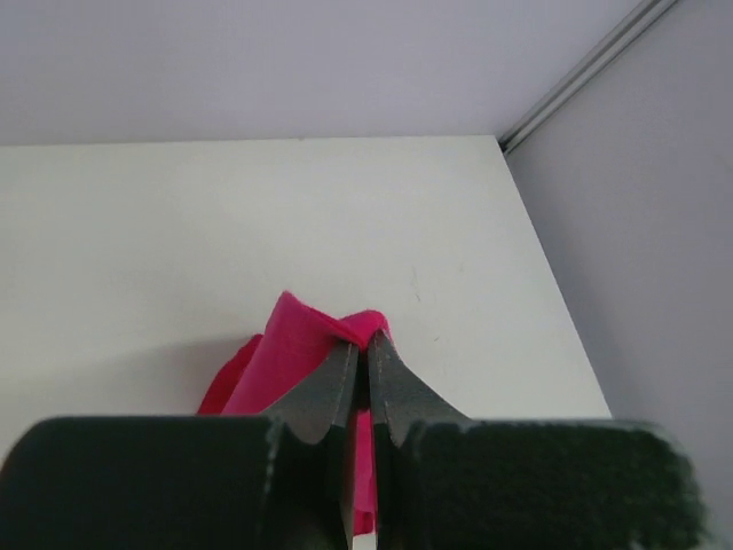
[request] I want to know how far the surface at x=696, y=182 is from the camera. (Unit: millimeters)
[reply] Depth: 640 mm.
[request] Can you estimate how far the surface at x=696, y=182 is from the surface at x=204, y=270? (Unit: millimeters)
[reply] The distance is about 698 mm.
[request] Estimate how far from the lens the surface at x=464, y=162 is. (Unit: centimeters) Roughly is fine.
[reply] About 82 cm.
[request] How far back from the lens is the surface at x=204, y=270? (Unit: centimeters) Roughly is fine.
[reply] I'd say 57 cm.
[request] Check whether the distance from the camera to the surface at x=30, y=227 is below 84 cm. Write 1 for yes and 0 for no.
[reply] 1
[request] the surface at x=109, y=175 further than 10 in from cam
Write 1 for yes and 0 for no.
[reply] 1
